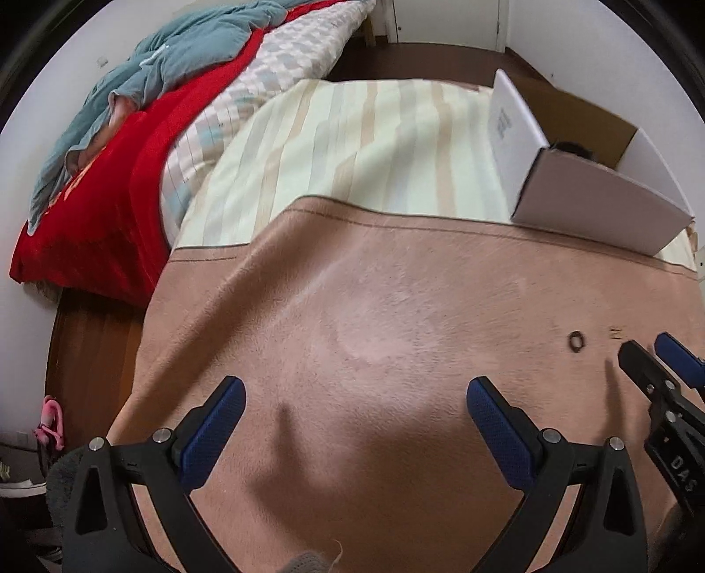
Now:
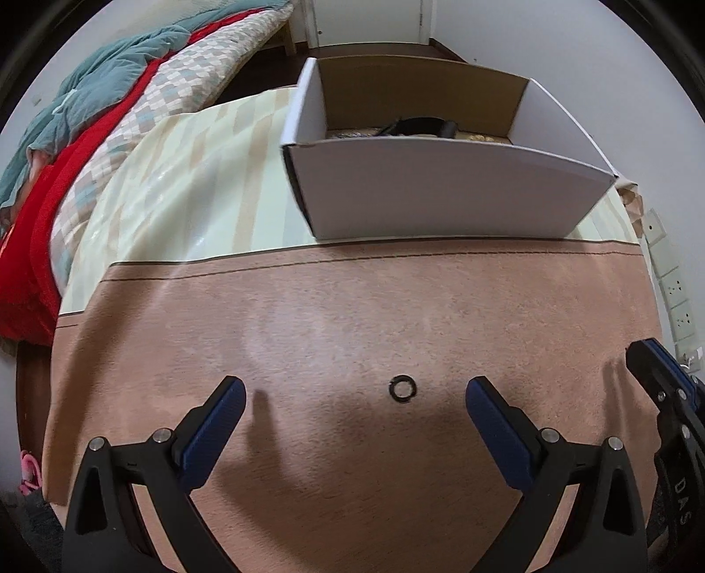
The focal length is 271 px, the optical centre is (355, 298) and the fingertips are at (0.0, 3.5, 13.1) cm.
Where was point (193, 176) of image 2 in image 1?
[395, 136]
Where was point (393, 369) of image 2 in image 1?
[570, 327]
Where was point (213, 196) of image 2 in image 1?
[412, 160]
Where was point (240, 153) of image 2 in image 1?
[432, 130]
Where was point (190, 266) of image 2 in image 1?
[394, 217]
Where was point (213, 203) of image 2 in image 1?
[412, 167]
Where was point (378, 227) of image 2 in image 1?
[558, 221]
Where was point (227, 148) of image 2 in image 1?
[419, 121]
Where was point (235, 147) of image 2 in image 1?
[427, 123]
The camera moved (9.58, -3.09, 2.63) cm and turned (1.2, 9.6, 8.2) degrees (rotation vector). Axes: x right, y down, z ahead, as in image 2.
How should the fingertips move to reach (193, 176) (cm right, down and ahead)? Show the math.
Same point in image 1: (395, 136)
Lens distortion: too large to triangulate
Depth ~ 15.4 cm
Right of the camera ~ -11.6 cm
Down from the camera ~ -8.8 cm
Offset = (right, down, depth) - fingertips = (-11.6, -8.8, 15.4) - (0.0, 3.5, 13.1) = (-11.6, -12.3, 2.3) cm
Would the fingertips close on that exact spot? no
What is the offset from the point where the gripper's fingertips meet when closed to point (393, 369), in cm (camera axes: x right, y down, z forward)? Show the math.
Same point in image 1: (570, 327)
Lens distortion: too large to triangulate
Depth ~ 12.6 cm
Right of the camera ~ 1.9 cm
Down from the camera ~ 3.4 cm
Offset = (right, down, depth) - fingertips = (1.9, 3.4, 12.6) - (0.0, 3.5, 13.1) = (1.9, -0.1, -0.5) cm
Would the fingertips close on that exact spot? yes
